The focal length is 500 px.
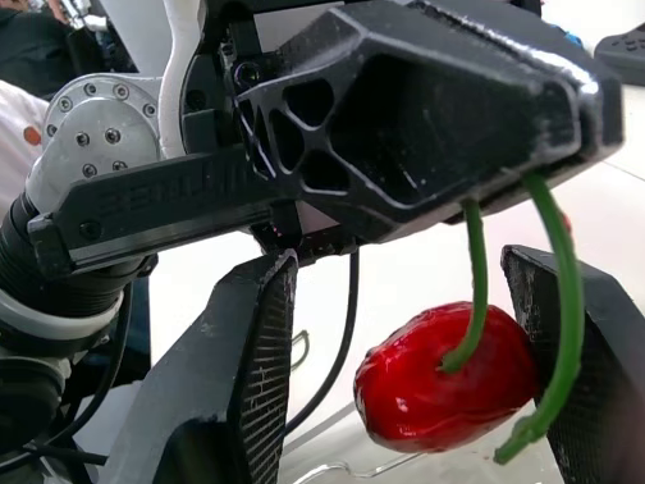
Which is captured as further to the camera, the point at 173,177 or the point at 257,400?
the point at 173,177

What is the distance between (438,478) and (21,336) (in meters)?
0.204

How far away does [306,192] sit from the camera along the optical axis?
7.7 centimetres

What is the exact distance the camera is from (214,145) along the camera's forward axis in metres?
0.115

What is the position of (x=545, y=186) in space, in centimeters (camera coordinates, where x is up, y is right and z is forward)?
(0.7, 2.7, 5.9)

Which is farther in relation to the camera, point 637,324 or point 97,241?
point 97,241

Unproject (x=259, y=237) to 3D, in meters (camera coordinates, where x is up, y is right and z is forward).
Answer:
(0.001, -0.015, 0.120)

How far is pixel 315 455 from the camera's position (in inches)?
10.99

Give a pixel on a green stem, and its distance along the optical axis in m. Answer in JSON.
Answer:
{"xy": [479, 275], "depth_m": 0.074}

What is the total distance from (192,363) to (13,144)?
3.323 ft

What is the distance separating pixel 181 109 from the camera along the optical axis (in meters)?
0.125

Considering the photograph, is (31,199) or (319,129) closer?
(319,129)

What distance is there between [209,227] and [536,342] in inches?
2.93

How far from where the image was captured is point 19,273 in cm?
22.2

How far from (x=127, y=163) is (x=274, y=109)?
135 millimetres

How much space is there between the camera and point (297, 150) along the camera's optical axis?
0.248 ft

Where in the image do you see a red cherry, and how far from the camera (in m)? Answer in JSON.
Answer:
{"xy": [439, 378], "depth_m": 0.076}

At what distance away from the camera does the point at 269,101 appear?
0.075 meters

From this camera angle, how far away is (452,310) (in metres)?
0.082
